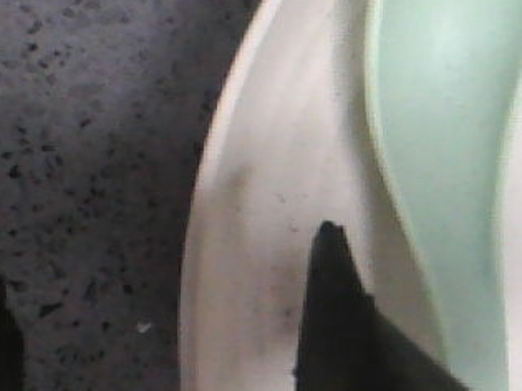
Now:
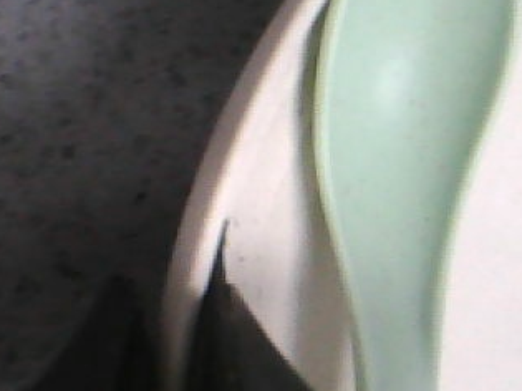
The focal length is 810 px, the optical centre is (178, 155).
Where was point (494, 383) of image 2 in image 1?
out of view
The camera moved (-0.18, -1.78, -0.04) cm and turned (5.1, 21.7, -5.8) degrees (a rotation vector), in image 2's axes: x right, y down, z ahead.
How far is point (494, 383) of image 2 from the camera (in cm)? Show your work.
Same point in image 1: out of view, so can't triangulate
Depth by eye ≈ 19.1 cm
